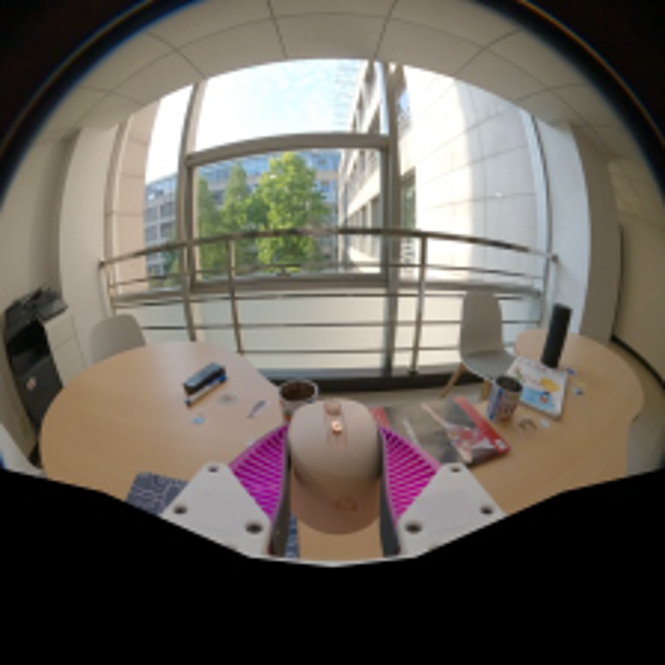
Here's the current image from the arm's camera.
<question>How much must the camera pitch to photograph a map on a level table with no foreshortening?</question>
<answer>68°</answer>
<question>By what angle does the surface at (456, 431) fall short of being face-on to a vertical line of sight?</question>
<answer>1°</answer>
